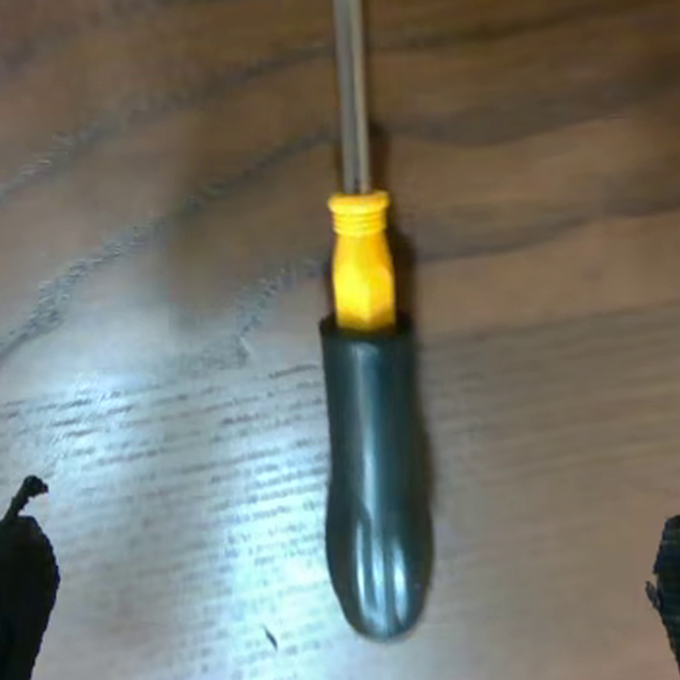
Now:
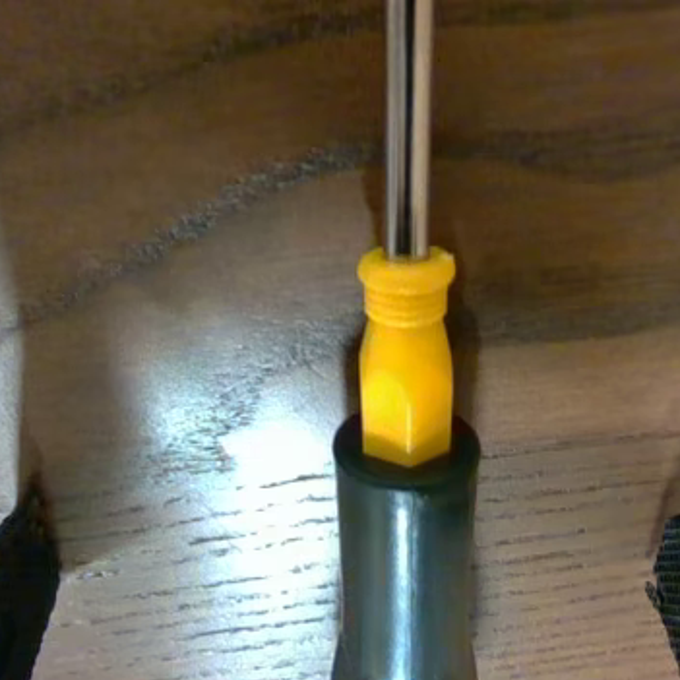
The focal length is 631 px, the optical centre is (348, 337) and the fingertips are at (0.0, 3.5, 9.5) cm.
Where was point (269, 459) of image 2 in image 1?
[275, 355]
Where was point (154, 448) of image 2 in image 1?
[193, 350]
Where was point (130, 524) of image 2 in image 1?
[177, 409]
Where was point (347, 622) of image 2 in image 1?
[335, 464]
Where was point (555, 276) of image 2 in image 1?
[460, 211]
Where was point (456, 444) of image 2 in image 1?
[399, 319]
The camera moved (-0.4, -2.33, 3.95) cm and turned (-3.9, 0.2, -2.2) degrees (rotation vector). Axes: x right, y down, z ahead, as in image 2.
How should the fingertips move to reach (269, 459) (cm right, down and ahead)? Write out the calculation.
Same point in image 1: (275, 355)
Lens distortion: small
Corrected for the turn = (275, 355) rotated by (3.9, -0.2, 2.2) degrees = (273, 309)
Shift in y = 309 - 459 = -150 px
Pixels from centre = 309 - 337 = -28 px
Depth = (focal length * move down - pixels from centre * move ahead) / shift = (631 * (-2.33) - (-28) * 3.95) / (-150) = (-1470.23 - (-110.6)) / (-150) = -1359.63 / (-150) = 9.1 cm
Right of the camera = (x - centre x) * depth / focal length = (269 - 348) * 9.1 / 631 = -1.1 cm
Down from the camera = (y - centre y) * depth / focal length = (459 - 337) * 9.1 / 631 = 1.8 cm
From the fingertips = (right, down, depth) - fingertips = (-1.1, 1.8, 9.1) - (0.0, 3.5, 9.5) = (-1.1, -1.7, -0.4) cm
Is that point where the fingertips would close? maybe
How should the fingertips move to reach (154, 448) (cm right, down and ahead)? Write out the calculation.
Same point in image 1: (193, 350)
Lens distortion: small
Corrected for the turn = (193, 350) rotated by (3.9, -0.2, 2.2) degrees = (191, 301)
Shift in y = 301 - 448 = -147 px
Pixels from centre = 301 - 337 = -36 px
Depth = (focal length * move down - pixels from centre * move ahead) / shift = (631 * (-2.33) - (-36) * 3.95) / (-147) = (-1470.23 - (-142.2)) / (-147) = -1328.03 / (-147) = 9.0 cm
Right of the camera = (x - centre x) * depth / focal length = (154 - 348) * 9.0 / 631 = -2.8 cm
Down from the camera = (y - centre y) * depth / focal length = (448 - 337) * 9.0 / 631 = 1.6 cm
From the fingertips = (right, down, depth) - fingertips = (-2.8, 1.6, 9.0) - (0.0, 3.5, 9.5) = (-2.8, -1.9, -0.5) cm
Is that point where the fingertips would close? no
